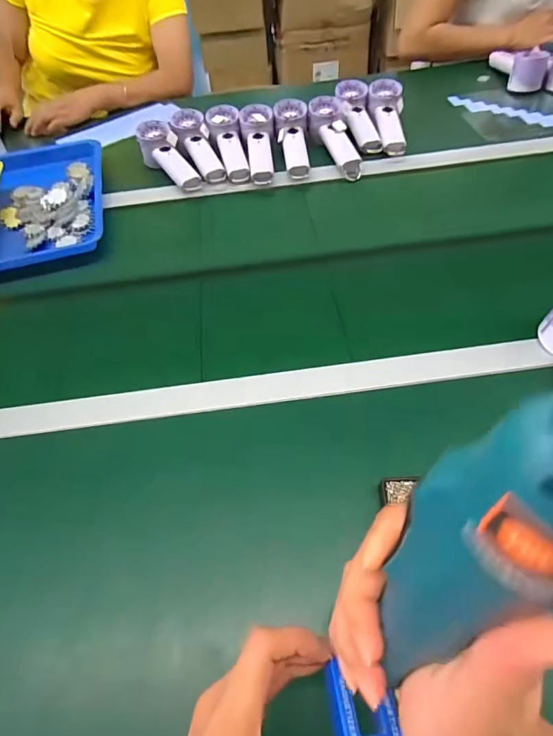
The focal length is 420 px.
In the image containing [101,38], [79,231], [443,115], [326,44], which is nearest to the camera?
[79,231]

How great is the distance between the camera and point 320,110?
779 millimetres

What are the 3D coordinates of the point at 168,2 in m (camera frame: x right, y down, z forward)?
(-0.248, -0.839, 0.962)

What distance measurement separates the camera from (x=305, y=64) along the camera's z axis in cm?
208.6

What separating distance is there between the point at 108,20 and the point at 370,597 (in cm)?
122.0

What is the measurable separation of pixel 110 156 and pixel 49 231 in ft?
0.655

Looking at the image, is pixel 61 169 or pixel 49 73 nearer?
pixel 61 169

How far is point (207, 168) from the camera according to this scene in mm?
749

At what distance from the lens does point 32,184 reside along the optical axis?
74.3 centimetres

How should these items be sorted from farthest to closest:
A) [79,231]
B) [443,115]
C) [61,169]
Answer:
[443,115] > [61,169] > [79,231]

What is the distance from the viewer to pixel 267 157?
0.752 metres

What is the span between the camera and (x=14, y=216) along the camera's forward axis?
705 mm

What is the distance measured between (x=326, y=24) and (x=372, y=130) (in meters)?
1.675

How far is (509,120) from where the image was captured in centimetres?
83.1

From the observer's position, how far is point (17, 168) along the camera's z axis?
2.403ft

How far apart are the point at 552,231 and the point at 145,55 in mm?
1009

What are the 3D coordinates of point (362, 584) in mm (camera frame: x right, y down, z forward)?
(35, 88, 170)

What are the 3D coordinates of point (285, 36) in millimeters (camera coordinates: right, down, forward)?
(41, -1582, 2003)

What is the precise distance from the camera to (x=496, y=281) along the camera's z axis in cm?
91.1

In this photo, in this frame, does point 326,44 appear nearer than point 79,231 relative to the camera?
No

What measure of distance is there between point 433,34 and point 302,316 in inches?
32.20

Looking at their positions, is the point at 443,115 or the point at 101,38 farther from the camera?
the point at 101,38

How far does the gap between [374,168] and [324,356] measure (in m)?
0.405
